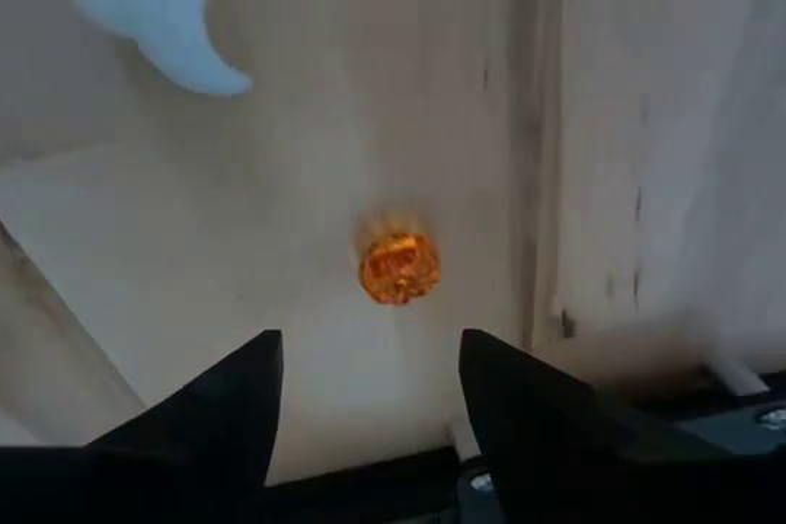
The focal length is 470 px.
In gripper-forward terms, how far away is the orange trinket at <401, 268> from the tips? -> 3.1 cm ahead.
